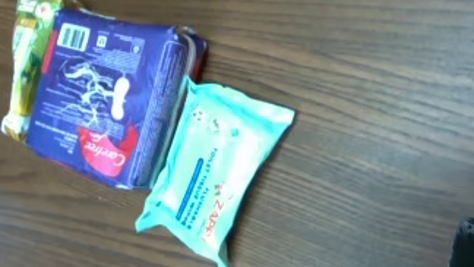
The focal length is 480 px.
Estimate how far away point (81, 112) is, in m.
0.36
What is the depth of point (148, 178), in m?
0.35
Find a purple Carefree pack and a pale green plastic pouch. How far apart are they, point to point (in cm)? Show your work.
Purple Carefree pack: at (120, 63), depth ≈ 35.5 cm
Pale green plastic pouch: at (233, 125), depth ≈ 34.2 cm
Difference in the image plane ≈ 9.5 cm
Depth difference = 35.5 - 34.2 = 1.3 cm
Total distance = √(difference in the image plane² + depth difference²) = √(9.5² + 1.3²) = 9.6 cm
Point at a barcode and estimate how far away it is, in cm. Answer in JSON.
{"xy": [73, 34], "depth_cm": 38.2}
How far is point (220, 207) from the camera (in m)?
0.34
